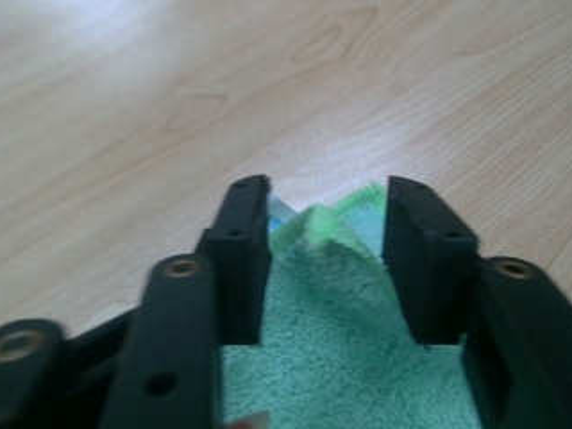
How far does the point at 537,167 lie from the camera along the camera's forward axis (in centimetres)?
17.6

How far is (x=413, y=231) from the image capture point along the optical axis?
0.08 meters

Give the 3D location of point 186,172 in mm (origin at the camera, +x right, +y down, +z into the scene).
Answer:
(-41, -18, 164)

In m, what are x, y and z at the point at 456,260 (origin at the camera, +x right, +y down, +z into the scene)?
(0.031, 0.008, 0.069)

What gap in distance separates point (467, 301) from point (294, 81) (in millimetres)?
143

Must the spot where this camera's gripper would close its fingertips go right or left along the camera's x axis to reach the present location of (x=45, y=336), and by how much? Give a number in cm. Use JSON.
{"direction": "left", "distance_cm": 4.5}

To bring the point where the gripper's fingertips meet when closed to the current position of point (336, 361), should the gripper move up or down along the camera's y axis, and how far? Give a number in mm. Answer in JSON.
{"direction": "down", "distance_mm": 50}

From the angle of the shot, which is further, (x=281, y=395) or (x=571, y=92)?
(x=571, y=92)

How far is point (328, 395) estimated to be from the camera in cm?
12.1

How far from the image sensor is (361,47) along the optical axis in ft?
0.64

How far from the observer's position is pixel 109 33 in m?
0.19

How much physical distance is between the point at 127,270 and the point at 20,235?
1.71 inches

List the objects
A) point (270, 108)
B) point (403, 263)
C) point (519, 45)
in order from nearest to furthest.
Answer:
1. point (403, 263)
2. point (270, 108)
3. point (519, 45)

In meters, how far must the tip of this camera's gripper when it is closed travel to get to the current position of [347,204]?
0.05

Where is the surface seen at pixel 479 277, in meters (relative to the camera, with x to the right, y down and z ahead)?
(0.035, 0.011, 0.067)

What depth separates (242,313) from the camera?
0.247ft

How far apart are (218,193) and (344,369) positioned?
84 mm

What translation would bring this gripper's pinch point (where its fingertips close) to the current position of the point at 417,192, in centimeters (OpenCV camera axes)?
(2.1, -0.1, -2.0)

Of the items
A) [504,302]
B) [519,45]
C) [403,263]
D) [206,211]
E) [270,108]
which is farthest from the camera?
[519,45]

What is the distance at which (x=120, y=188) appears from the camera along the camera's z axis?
16.0 centimetres

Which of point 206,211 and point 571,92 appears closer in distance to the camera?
point 206,211

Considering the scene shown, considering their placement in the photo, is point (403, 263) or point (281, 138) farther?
point (281, 138)

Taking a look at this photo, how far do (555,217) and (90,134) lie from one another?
0.21 meters

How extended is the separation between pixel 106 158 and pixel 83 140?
1.4 cm

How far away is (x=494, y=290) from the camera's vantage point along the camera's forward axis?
0.205 feet

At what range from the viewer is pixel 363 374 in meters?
0.12
